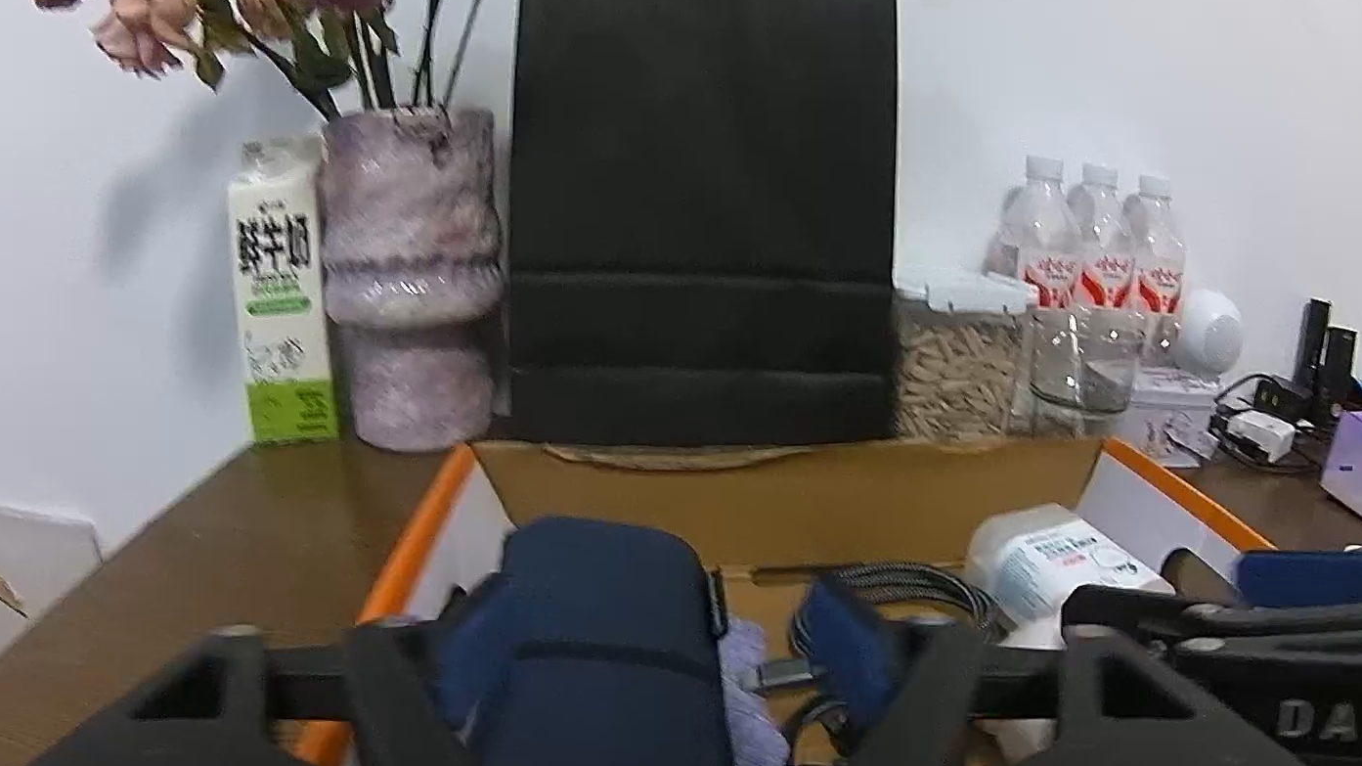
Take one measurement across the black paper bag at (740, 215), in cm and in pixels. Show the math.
Physical size ~ 25.0 cm
Edges: (509, 212), (895, 217)
Size in pixels = sqrt((895 - 509)**2 + (217 - 212)**2) = 386 px
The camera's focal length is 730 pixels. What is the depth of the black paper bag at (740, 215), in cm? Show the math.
Distance from the camera = focal length * physical size / size in pixels = 730 * 25.0 / 386 = 47.3 cm
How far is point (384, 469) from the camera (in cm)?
47.5
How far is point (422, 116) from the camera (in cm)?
42.8
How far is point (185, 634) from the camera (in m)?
0.279
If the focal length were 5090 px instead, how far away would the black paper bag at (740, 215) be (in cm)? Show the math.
Distance from the camera = focal length * physical size / size in pixels = 5090 * 25.0 / 386 = 329.7 cm
